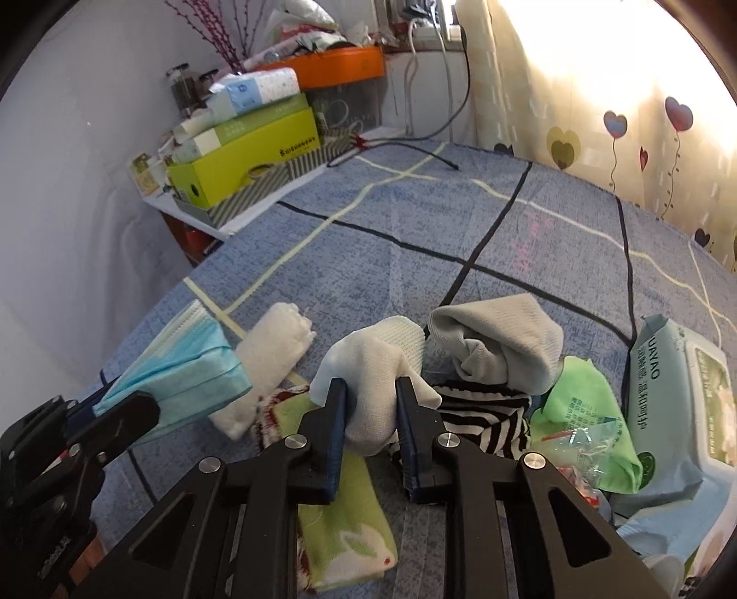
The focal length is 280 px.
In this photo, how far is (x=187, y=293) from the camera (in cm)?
26.8

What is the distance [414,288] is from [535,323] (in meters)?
0.10

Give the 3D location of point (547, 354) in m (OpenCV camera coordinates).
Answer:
(0.098, 0.023, 0.131)

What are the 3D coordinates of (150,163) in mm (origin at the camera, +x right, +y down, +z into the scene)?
(-702, -483, 619)

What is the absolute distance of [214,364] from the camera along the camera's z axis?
0.12m

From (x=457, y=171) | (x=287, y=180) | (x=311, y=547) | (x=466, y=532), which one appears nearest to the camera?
(x=466, y=532)

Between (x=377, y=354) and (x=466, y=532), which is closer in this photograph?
(x=466, y=532)

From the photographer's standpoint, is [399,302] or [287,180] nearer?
[399,302]

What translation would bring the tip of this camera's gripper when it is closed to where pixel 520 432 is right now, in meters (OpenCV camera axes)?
(0.085, 0.030, 0.003)

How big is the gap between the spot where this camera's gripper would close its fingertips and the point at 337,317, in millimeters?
100

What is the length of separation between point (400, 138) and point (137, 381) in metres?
0.55

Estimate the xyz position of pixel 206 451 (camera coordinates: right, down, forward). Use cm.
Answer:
(-11.5, 9.8, 16.0)

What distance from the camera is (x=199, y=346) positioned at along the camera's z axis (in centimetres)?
12.0

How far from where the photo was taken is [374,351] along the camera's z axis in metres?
0.11

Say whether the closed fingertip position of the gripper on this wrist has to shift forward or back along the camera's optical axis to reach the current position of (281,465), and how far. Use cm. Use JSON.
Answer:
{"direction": "back", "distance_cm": 6.2}

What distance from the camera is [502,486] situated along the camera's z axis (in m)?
0.06

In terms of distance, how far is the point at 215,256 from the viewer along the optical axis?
298 mm

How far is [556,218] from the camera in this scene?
0.883 ft

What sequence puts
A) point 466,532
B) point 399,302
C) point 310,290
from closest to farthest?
point 466,532 → point 399,302 → point 310,290

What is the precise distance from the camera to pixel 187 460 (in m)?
0.15

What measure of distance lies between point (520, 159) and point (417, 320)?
377 millimetres

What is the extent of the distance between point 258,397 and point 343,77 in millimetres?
560

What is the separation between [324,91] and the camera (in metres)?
0.44

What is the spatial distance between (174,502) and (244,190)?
414 mm

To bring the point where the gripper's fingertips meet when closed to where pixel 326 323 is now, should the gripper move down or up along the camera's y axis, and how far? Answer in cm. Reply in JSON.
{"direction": "up", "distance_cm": 2.9}

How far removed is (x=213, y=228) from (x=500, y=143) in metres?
0.49
